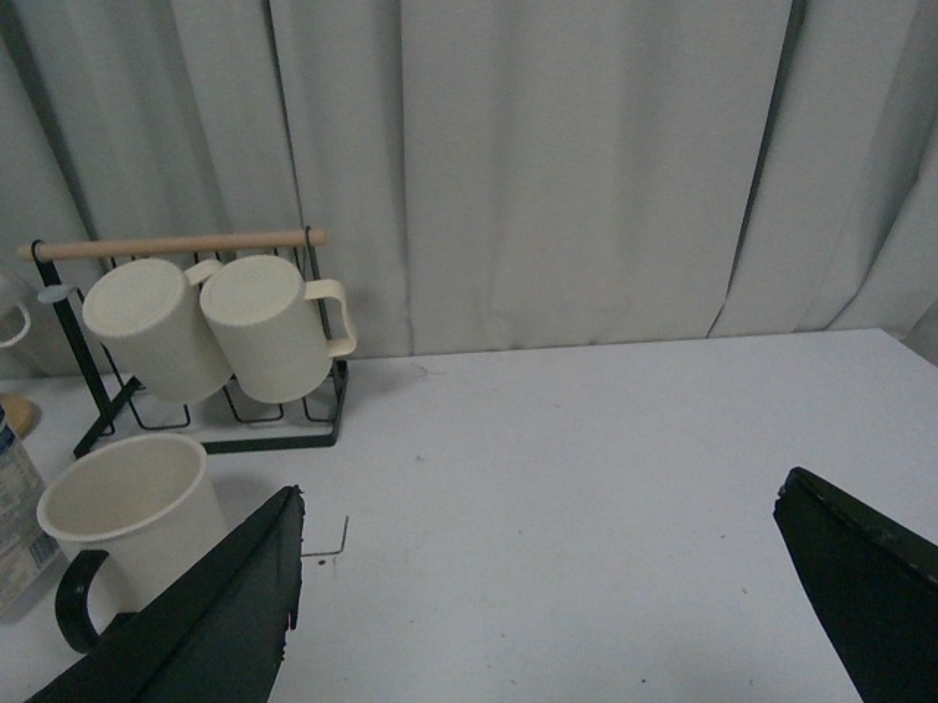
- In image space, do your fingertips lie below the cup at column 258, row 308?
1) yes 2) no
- 1
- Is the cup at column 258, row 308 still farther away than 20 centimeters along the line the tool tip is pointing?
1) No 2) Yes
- 2
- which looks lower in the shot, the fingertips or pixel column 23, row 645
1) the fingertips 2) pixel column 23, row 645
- 2
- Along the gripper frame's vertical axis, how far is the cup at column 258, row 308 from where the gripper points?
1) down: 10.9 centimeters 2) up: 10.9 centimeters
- 1
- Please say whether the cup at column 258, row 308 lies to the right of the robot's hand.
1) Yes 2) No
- 2
